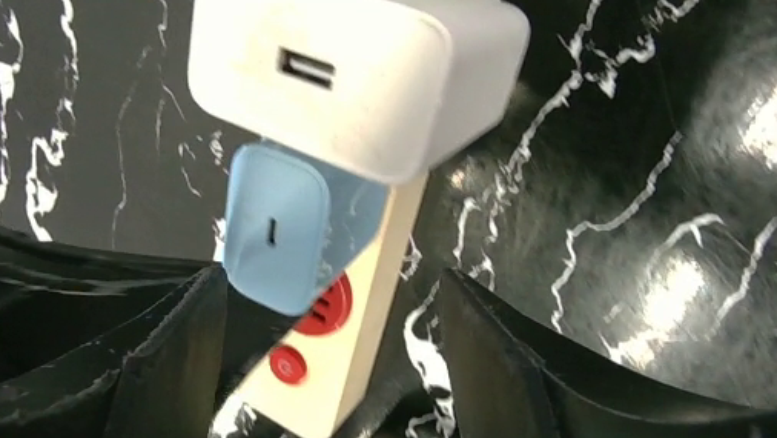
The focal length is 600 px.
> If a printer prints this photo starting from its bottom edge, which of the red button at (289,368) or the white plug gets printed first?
The red button.
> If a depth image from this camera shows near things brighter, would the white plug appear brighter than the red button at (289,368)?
Yes.
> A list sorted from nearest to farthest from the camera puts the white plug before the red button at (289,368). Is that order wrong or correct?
Correct.
